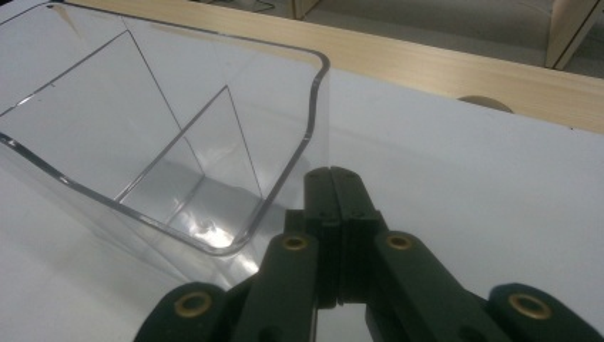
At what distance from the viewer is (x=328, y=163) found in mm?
195

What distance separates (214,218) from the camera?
0.588ft

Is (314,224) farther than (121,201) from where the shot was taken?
No

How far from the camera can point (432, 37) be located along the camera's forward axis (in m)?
1.52

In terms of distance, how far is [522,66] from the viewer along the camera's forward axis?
0.917ft

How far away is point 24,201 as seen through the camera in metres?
0.19

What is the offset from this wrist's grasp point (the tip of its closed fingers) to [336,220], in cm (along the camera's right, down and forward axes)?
(0.0, 0.6, -3.6)

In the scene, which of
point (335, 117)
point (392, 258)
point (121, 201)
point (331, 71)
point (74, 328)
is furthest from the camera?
point (331, 71)

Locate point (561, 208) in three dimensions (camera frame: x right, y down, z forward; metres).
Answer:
(0.142, 0.021, 0.167)

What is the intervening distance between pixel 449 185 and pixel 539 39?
1780 millimetres

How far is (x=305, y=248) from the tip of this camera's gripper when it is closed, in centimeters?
4.8

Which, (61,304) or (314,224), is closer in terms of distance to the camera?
(314,224)

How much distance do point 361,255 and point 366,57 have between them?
0.26 meters

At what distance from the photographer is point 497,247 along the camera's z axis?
0.516ft

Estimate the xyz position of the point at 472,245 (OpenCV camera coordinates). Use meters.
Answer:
(0.088, 0.038, 0.158)

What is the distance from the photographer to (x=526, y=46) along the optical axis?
1.44 metres

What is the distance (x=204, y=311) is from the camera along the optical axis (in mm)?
51

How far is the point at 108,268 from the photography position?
16.3 cm

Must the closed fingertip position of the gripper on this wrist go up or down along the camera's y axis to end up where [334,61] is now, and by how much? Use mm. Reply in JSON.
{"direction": "up", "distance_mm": 111}

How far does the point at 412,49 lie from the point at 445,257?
222mm

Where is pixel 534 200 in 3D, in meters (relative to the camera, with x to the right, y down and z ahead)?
(0.130, 0.016, 0.172)

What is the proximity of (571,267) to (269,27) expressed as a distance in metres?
0.33

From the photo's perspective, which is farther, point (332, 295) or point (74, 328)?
point (74, 328)

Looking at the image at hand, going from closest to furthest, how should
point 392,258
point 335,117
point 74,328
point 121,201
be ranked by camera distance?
point 392,258
point 74,328
point 121,201
point 335,117

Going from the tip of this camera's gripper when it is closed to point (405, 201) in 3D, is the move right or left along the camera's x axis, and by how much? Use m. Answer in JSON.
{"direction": "right", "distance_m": 0.050}

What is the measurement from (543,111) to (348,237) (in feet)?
0.83

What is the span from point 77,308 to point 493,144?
0.832 ft
